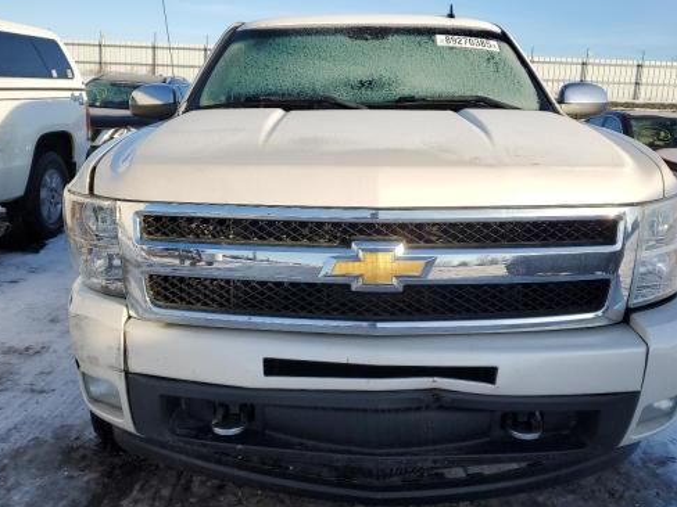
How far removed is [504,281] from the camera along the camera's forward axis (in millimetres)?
1978

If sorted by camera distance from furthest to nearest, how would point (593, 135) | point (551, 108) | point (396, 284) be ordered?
1. point (551, 108)
2. point (593, 135)
3. point (396, 284)

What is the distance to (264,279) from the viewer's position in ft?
6.51

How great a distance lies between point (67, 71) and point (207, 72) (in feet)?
14.0

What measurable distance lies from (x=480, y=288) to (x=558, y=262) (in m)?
0.24

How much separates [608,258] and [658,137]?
8597 millimetres

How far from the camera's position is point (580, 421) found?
81.8 inches

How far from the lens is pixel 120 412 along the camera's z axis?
7.01 feet

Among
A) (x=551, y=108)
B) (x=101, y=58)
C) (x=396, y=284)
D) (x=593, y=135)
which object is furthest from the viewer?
(x=101, y=58)

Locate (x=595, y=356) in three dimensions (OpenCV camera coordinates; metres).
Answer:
(0.76, 0.30, 1.95)

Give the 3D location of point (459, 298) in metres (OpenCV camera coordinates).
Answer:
(0.37, 0.14, 2.01)

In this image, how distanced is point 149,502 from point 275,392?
888 mm

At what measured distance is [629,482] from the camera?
8.70 feet

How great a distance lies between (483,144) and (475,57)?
57.5 inches

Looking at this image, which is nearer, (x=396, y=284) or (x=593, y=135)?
(x=396, y=284)

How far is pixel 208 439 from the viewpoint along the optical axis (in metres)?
2.06

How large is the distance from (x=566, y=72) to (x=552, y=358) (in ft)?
139

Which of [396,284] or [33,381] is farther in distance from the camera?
[33,381]

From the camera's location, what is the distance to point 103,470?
2.66 metres

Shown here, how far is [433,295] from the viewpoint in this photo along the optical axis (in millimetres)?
2005

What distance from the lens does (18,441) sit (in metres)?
2.87

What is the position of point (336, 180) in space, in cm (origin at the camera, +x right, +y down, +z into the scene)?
(-1, -21, 195)
